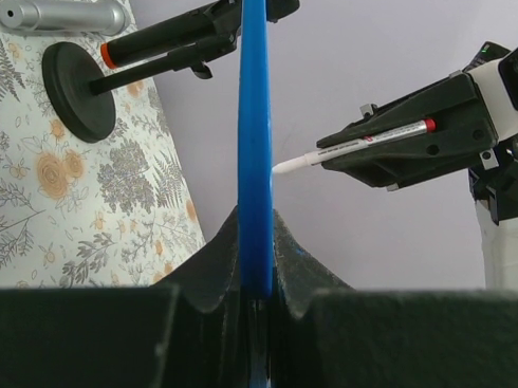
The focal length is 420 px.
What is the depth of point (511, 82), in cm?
30.0
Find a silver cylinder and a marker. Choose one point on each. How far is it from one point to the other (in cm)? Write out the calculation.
Silver cylinder: pixel (105, 16), depth ≈ 51.8 cm
Marker: pixel (426, 125), depth ≈ 30.6 cm
Gap in the image plane ≈ 35.6 cm
Depth gap = 51.8 - 30.6 = 21.2 cm
Total distance = √(gap in the image plane² + depth gap²) = √(35.6² + 21.2²) = 41.4 cm
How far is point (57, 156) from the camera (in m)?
0.40
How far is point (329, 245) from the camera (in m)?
0.81
